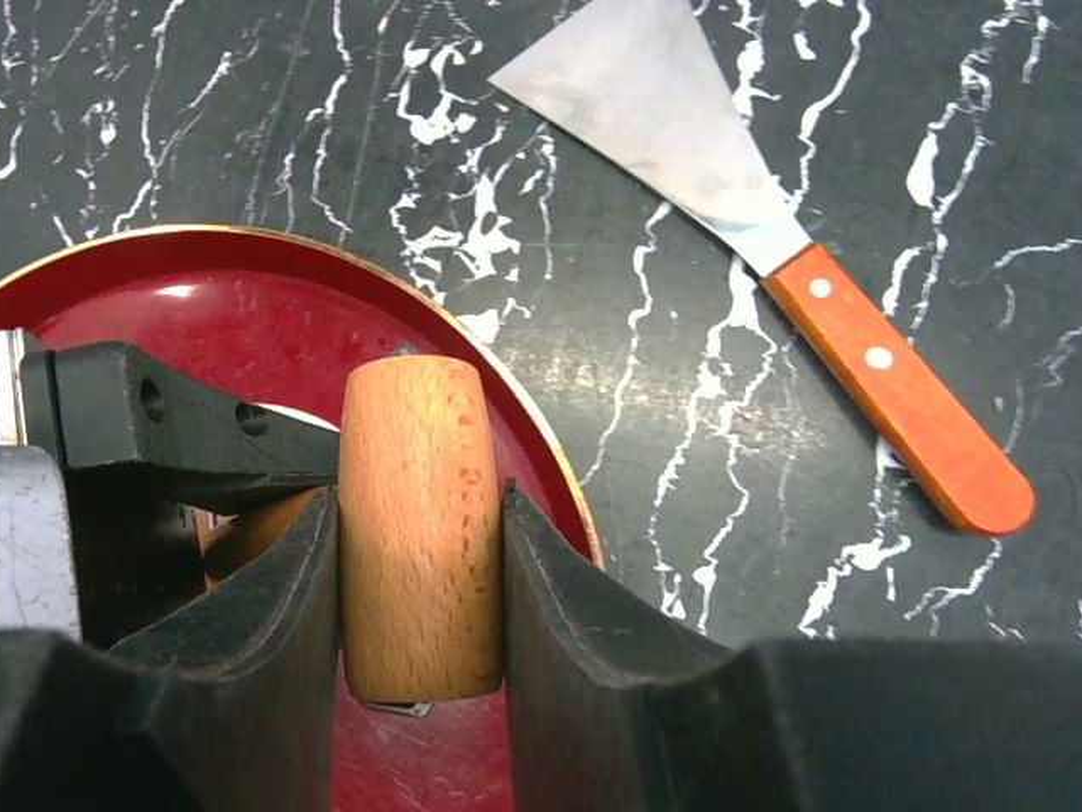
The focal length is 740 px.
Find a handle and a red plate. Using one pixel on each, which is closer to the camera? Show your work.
Handle: at (974, 482), depth: about 24.0 cm
Red plate: at (257, 308), depth: about 28.5 cm
Depths: 24.0 < 28.5
Answer: handle
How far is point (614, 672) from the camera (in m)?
0.062
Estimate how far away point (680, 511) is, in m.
0.267
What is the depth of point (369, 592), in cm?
12.5
